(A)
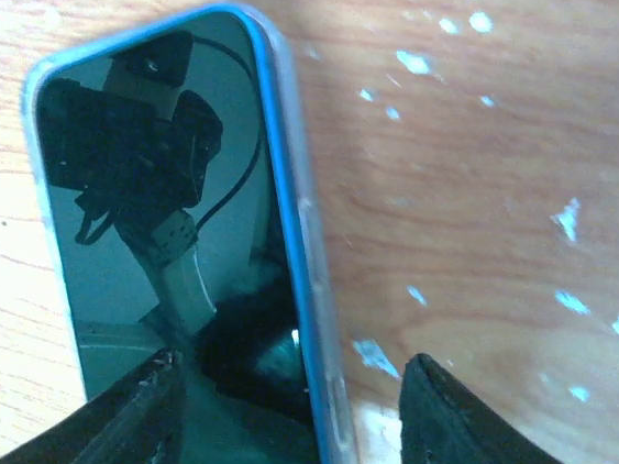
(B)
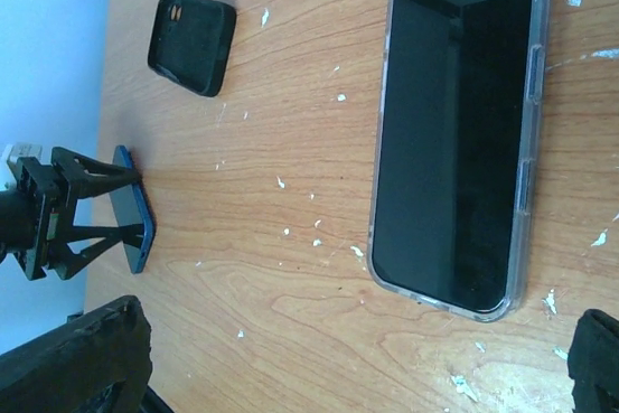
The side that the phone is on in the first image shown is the left.
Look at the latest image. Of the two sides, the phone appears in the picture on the right.
